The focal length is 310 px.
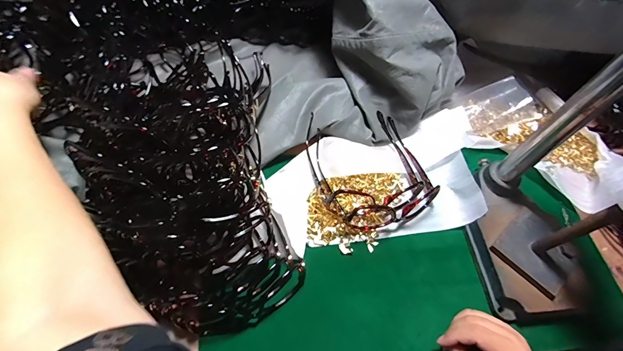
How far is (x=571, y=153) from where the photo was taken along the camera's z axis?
49.3cm

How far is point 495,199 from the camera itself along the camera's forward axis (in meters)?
0.415

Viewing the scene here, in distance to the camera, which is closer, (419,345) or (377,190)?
(419,345)

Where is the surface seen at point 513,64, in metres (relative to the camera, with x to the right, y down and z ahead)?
(0.390, -0.215, 0.599)

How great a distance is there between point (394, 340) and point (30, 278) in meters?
0.333

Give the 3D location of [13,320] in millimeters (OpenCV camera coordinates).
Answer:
(-156, 76, 162)

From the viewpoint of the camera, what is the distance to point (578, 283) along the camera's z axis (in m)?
0.363

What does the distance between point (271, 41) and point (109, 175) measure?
0.428 m

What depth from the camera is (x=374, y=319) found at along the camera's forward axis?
0.359 meters

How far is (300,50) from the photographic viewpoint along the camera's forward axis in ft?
1.918

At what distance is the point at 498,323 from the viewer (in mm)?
318

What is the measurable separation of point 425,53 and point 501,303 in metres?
0.344

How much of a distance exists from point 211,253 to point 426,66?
1.227 ft

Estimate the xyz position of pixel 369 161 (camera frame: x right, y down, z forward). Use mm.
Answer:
(84, -21, 449)

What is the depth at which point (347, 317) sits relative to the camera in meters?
0.358

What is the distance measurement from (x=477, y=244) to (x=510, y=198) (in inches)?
3.28

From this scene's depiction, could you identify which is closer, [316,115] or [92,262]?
[92,262]

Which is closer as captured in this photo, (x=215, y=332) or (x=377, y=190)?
(x=215, y=332)

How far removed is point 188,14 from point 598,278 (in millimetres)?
700

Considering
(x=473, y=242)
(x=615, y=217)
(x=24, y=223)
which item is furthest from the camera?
(x=473, y=242)

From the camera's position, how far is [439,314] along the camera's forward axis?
1.203 ft

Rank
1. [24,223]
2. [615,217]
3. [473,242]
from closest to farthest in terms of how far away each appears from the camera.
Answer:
[24,223], [615,217], [473,242]

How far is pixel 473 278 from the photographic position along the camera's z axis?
390mm
